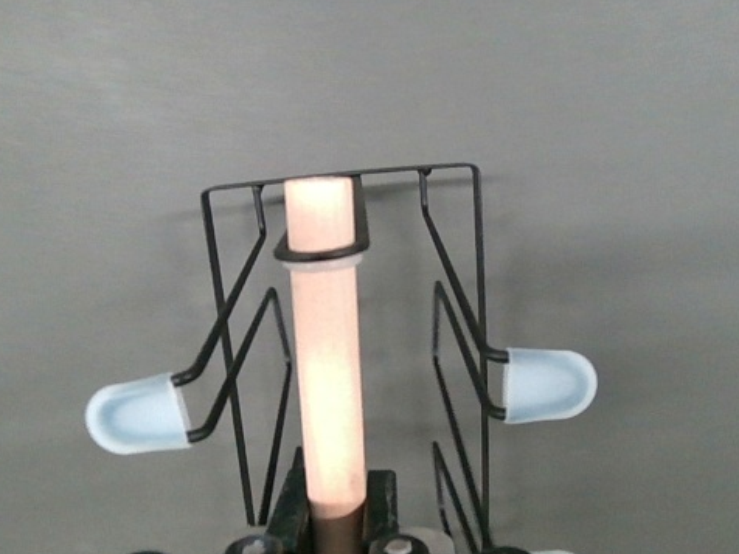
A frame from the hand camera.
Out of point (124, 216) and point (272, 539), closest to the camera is point (272, 539).
